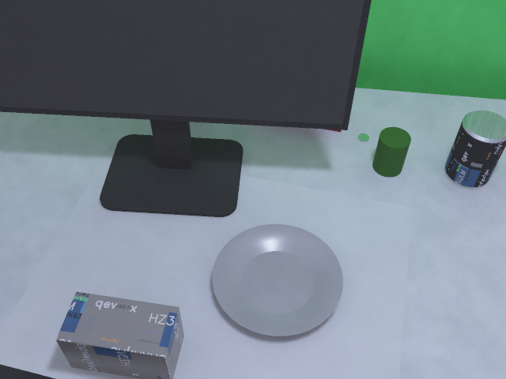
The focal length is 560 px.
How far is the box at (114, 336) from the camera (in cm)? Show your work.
Real span ≈ 14.9 cm
Endpoints: (61, 328), (181, 346)
Span in pixels = √((181 − 61)² + (346 − 328)²) = 121 px
Depth = focal length × real span / span in pixels = 560 × 14.9 / 121 = 69.0 cm
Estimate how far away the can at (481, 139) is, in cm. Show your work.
Real span ≈ 12.5 cm
Endpoints: (463, 186), (492, 112)
Span in pixels = √((492 − 463)² + (186 − 112)²) = 79 px
Depth = focal length × real span / span in pixels = 560 × 12.5 / 79 = 88.6 cm
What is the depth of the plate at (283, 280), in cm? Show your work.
Real span ≈ 18.3 cm
Endpoints: (212, 280), (342, 280)
Span in pixels = 342 − 212 = 130 px
Depth = focal length × real span / span in pixels = 560 × 18.3 / 130 = 78.8 cm
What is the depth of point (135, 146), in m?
0.96
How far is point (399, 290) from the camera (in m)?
0.79
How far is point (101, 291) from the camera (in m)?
0.78
